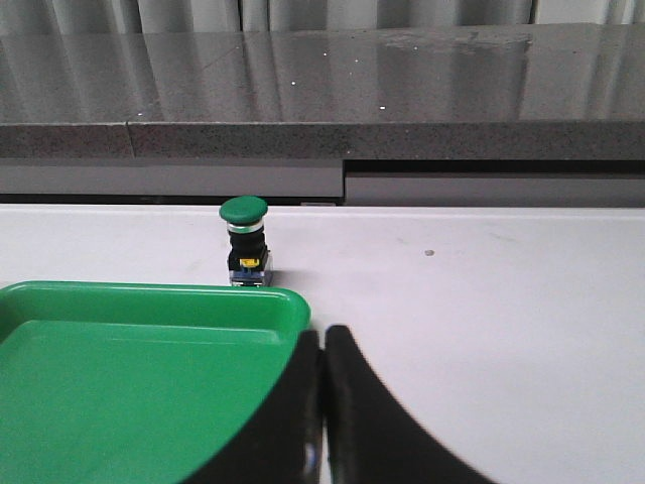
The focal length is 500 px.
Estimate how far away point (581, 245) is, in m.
0.467
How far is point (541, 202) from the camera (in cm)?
53.7
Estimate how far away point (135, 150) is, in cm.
53.5
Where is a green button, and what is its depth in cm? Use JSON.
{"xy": [243, 211], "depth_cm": 38.7}
